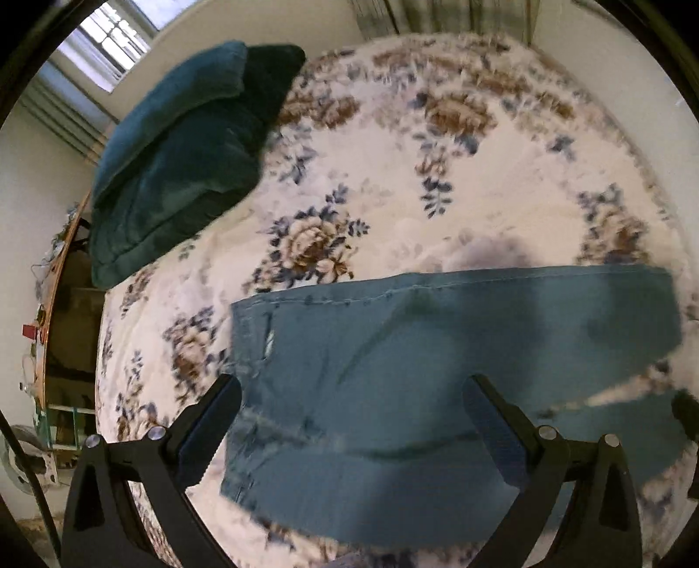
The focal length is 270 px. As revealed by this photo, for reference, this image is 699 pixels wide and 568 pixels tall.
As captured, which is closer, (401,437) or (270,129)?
(401,437)

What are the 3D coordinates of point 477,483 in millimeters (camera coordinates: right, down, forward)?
(169, 249, 262)

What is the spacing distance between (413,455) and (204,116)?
793mm

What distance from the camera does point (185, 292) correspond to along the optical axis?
54.2 centimetres

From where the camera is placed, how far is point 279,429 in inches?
14.59

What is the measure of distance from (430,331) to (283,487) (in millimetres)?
335

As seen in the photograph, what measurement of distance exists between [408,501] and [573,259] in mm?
444

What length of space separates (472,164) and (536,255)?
0.205 meters

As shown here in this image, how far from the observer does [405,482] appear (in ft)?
0.967

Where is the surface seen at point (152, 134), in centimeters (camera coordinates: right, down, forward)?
(-53.8, -43.9, 47.8)

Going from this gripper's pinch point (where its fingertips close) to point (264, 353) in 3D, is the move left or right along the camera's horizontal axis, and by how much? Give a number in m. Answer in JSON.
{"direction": "left", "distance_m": 0.142}

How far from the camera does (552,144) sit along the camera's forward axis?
37.5cm

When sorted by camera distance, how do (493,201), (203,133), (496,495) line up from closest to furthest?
(496,495) < (493,201) < (203,133)

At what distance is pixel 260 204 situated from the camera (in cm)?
53.9

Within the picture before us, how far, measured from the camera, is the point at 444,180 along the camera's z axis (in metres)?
0.426

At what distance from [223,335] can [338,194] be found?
34.8cm

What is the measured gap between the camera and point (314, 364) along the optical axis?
0.393m

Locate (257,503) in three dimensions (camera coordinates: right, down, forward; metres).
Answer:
(-0.161, 0.358, 0.340)

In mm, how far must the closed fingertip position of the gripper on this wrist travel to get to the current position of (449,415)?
257

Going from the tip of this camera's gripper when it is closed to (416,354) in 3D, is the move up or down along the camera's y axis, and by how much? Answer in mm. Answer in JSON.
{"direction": "down", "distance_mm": 45}

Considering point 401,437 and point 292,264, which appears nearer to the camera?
point 401,437

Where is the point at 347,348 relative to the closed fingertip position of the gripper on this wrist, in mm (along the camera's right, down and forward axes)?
(-4, 41, 256)

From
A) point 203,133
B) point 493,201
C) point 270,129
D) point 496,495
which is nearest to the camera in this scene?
point 496,495

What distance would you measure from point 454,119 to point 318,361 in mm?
561

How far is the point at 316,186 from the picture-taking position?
50.5 centimetres

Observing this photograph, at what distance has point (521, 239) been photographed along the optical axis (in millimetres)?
357

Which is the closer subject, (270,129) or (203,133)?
(203,133)
